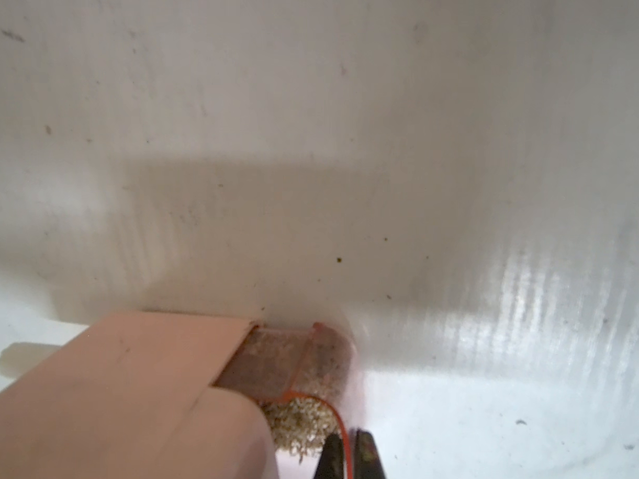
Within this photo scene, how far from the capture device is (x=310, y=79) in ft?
0.279

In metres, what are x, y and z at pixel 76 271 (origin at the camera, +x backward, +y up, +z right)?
(-0.120, -0.010, -0.079)

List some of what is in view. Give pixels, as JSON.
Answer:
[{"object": "tray", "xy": [316, 363]}]

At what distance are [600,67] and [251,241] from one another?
0.296ft

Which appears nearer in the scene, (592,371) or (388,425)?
(592,371)

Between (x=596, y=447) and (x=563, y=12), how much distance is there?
0.112m

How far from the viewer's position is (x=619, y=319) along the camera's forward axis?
0.280 feet

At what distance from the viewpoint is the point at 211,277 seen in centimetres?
10.9

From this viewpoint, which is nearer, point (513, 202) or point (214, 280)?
point (513, 202)

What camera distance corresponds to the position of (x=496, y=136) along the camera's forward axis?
79 mm

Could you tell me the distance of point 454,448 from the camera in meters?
0.111

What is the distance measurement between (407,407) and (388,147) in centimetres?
7.7

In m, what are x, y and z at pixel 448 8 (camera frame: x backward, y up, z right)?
(-0.074, 0.045, 0.027)

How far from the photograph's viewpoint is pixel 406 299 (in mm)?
98

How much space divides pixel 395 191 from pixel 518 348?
0.180 feet

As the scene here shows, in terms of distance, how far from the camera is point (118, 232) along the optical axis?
111 mm

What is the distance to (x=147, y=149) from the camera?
10.0cm
